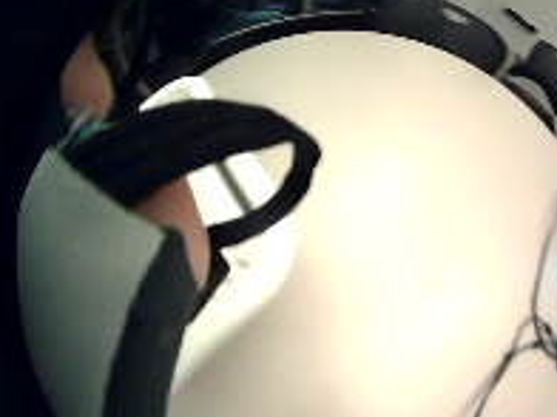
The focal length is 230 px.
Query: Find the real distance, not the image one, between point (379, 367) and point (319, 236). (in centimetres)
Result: 16.4 centimetres
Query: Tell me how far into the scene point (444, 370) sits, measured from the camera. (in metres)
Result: 0.169 metres
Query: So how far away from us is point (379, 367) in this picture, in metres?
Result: 0.191 metres
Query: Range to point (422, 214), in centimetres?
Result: 26.0 centimetres
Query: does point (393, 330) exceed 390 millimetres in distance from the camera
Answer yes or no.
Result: No
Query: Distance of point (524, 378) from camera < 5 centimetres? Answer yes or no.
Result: No
